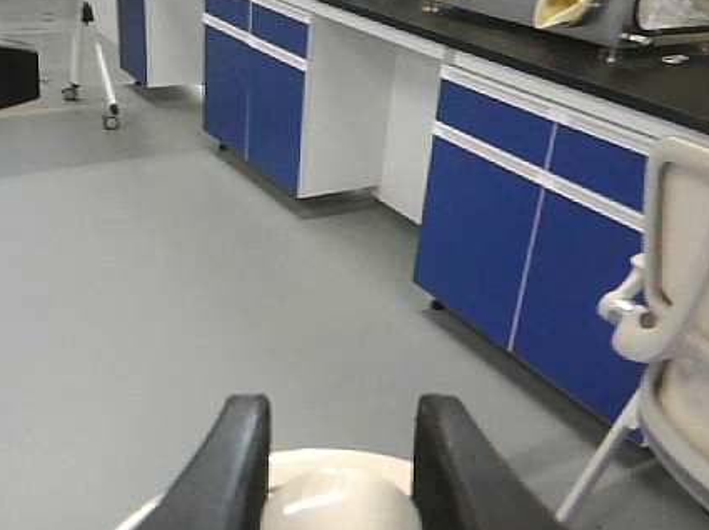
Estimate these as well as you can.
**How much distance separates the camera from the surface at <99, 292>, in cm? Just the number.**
226.1

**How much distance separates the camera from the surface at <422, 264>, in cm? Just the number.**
222.8

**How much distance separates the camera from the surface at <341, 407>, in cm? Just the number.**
187.2

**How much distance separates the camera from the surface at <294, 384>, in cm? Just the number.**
194.4

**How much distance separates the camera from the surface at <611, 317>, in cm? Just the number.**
122.2

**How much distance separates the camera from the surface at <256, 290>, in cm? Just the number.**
233.7

